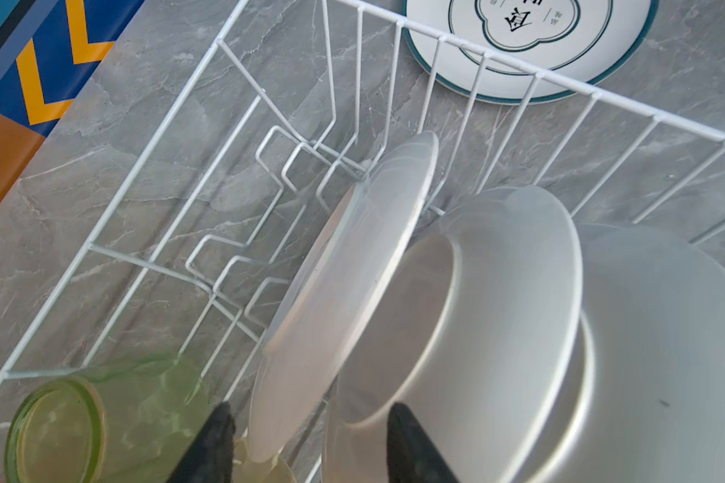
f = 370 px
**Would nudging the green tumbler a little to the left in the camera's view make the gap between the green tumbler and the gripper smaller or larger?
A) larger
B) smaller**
A

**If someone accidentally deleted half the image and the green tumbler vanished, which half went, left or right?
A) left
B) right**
A

